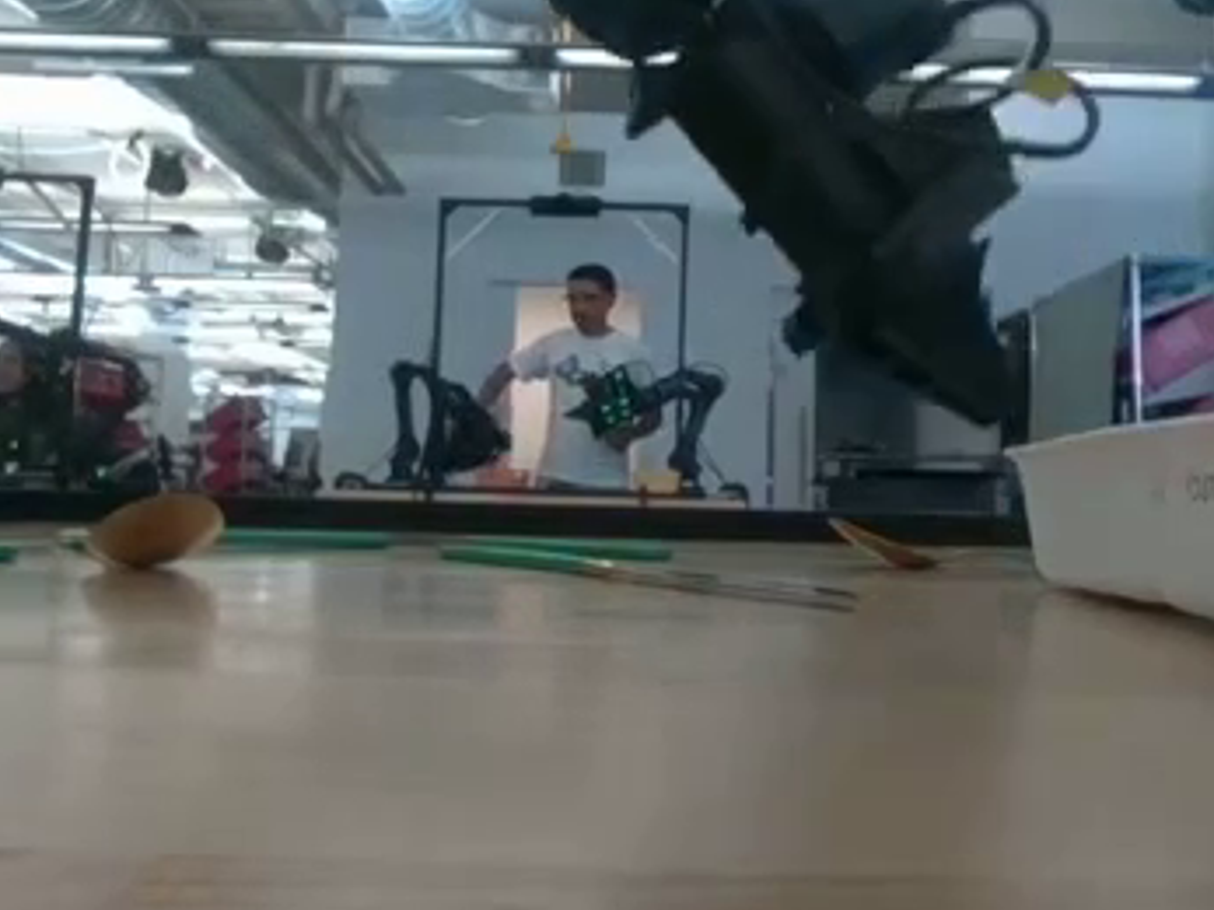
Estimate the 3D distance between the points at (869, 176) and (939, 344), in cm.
7.9
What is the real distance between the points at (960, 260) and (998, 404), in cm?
6.8
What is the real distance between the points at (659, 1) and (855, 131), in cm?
10.1
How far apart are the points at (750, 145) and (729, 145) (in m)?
0.010
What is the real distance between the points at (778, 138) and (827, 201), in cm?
3.5
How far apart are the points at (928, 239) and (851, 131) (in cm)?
9.9
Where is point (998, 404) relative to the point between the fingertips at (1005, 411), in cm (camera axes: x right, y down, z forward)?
-0.8, -0.4, -1.6
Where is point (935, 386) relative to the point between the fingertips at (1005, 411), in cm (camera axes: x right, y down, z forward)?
-2.9, -1.1, 1.0
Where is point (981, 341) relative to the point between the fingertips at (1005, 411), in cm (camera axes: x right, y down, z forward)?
-1.6, -3.1, -2.0
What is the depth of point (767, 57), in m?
0.498
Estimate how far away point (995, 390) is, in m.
0.492
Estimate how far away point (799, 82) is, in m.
0.501
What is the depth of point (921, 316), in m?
0.484
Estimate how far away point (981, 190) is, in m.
0.425
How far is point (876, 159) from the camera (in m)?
0.502
